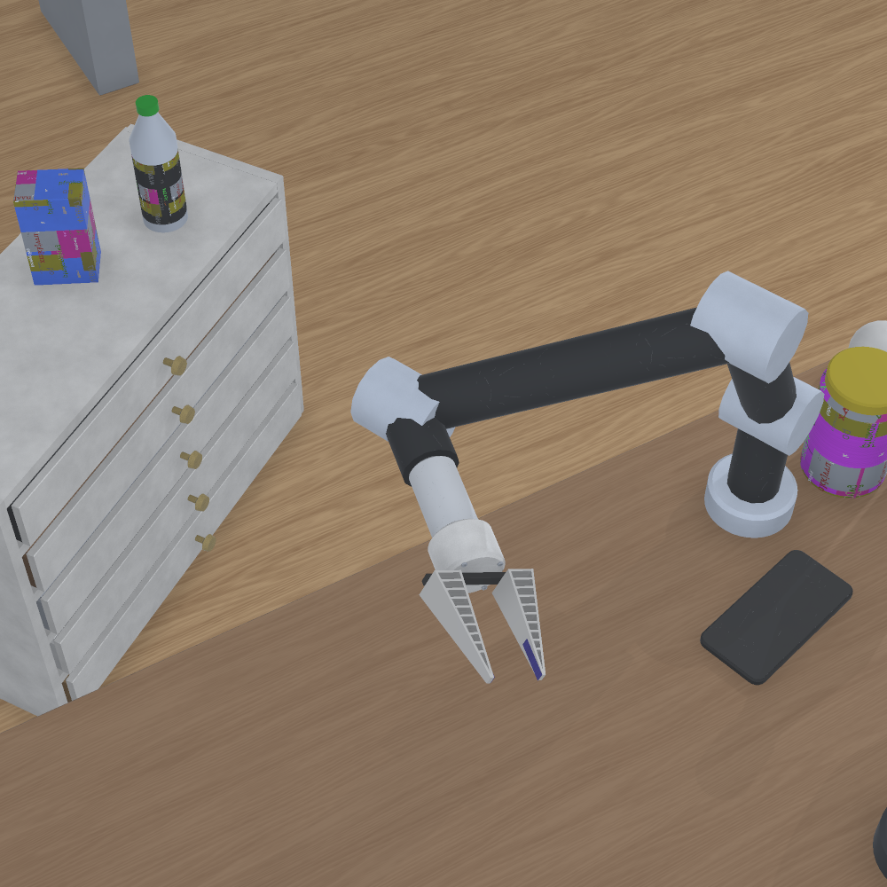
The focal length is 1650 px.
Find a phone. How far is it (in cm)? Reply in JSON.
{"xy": [776, 616], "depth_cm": 154.3}
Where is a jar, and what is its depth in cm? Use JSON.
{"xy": [850, 426], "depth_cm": 156.3}
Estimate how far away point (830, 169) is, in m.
3.25
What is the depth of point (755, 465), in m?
1.56
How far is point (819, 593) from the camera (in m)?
1.56
